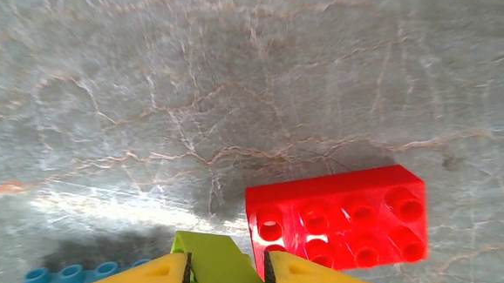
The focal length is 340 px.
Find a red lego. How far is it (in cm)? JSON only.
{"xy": [339, 216], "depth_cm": 12.3}
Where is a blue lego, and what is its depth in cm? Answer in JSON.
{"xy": [51, 281], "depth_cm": 14.4}
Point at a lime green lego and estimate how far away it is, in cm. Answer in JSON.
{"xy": [219, 268], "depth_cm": 9.4}
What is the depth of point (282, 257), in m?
0.085
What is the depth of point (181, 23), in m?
0.127
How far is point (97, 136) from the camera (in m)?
0.139
